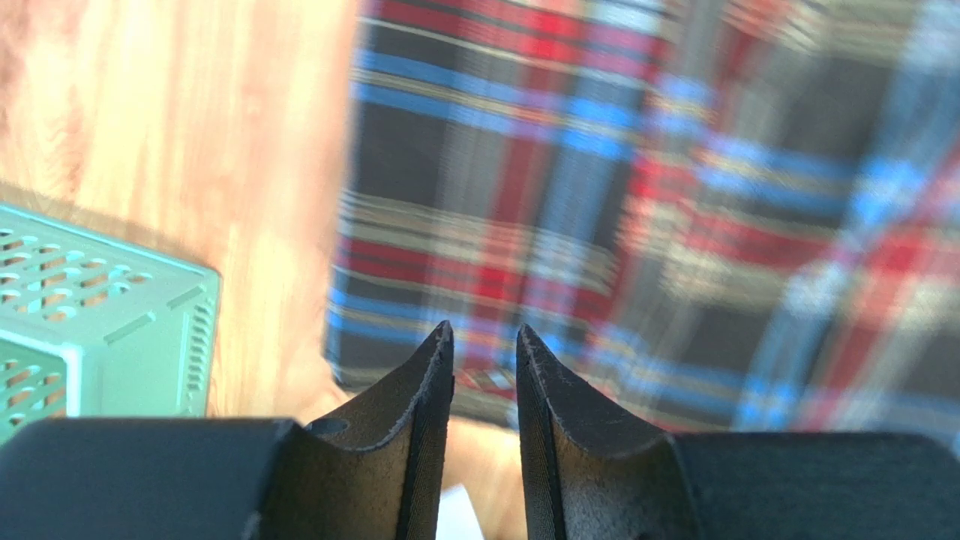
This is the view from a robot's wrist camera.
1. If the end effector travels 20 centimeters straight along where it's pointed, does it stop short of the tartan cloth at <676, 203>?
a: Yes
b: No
b
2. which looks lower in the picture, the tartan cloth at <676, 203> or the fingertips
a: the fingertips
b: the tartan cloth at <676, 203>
a
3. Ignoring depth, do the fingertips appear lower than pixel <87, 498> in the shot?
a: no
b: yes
a
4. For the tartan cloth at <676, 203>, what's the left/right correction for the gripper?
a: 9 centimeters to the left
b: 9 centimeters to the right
b
